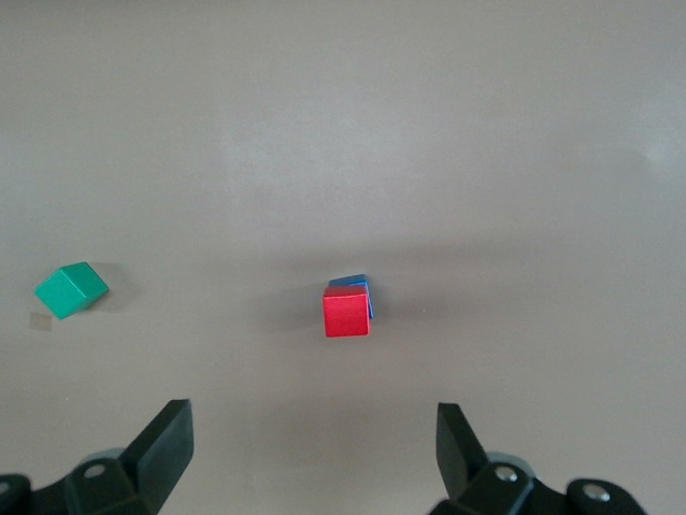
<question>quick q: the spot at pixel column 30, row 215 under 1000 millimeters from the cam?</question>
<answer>Yes.</answer>
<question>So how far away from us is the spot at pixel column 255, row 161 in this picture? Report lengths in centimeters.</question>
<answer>54</answer>
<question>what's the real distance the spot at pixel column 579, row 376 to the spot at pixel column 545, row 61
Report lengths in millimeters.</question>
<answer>421</answer>
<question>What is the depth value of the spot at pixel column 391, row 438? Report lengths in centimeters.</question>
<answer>59</answer>
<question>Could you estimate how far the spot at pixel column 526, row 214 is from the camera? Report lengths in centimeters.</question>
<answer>54</answer>
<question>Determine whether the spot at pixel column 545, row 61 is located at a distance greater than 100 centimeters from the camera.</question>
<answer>No.</answer>
